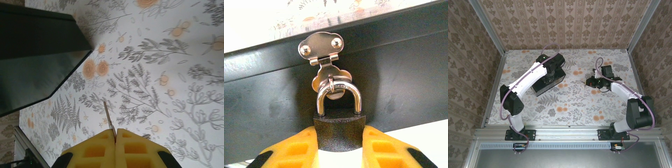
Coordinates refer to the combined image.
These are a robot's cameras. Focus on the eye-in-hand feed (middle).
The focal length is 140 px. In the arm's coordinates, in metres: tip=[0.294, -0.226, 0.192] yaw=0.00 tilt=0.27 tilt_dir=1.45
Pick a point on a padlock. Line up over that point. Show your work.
Padlock: at (338, 133)
Spot straight below the gripper: (339, 134)
Offset right in the image ≈ -0.001 m
Offset up in the image ≈ 0.011 m
Image right, in the arm's axes = (cos(yaw), sin(yaw)) = (cos(0.00), sin(0.00)) = (1.000, 0.000)
Image up, in the arm's axes = (-sin(yaw), cos(yaw)) = (0.000, 1.000)
Move = offset right * image right + offset up * image up = -0.001 * (1.000, 0.000) + 0.011 * (0.000, 1.000) = (-0.001, 0.011) m
Goal = tip + move = (0.294, -0.226) + (-0.001, 0.011) = (0.293, -0.215) m
Length of the move = sqrt((-0.001)^2 + 0.011^2) = 0.011 m
Lined up already (within 0.02 m)? 0.011 < 0.02, so yes
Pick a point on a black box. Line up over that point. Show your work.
Black box: at (406, 77)
Spot straight below the gripper: (339, 134)
Offset right in the image ≈ 0.039 m
Offset up in the image ≈ 0.040 m
Image right, in the arm's axes = (cos(yaw), sin(yaw)) = (cos(0.00), sin(0.00)) = (1.000, 0.000)
Image up, in the arm's axes = (-sin(yaw), cos(yaw)) = (0.000, 1.000)
Move = offset right * image right + offset up * image up = 0.039 * (1.000, 0.000) + 0.040 * (0.000, 1.000) = (0.039, 0.040) m
Goal = tip + move = (0.294, -0.226) + (0.039, 0.040) = (0.333, -0.186) m
Length of the move = sqrt(0.039^2 + 0.040^2) = 0.056 m
Lined up already (within 0.02 m)? 0.056 >= 0.02, so no
